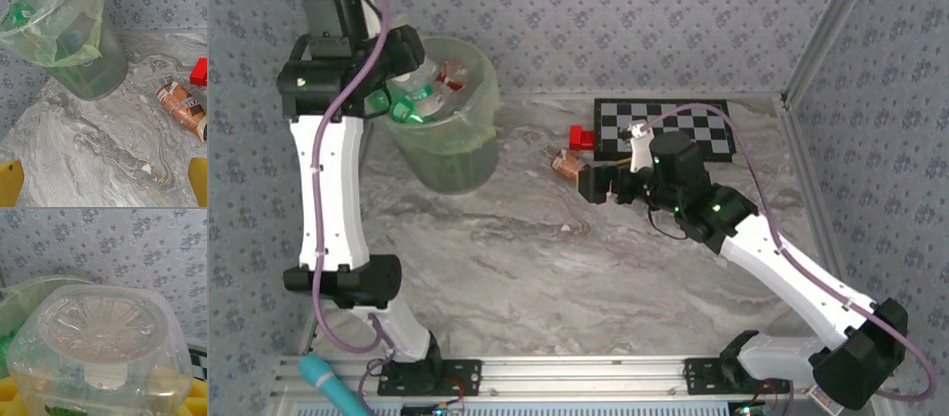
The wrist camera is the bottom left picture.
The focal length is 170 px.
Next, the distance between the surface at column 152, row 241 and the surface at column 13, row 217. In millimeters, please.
328mm
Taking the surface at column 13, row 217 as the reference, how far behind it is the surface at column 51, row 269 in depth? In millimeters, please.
119mm
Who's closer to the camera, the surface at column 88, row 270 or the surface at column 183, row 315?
The surface at column 88, row 270
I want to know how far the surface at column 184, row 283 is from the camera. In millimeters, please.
489mm
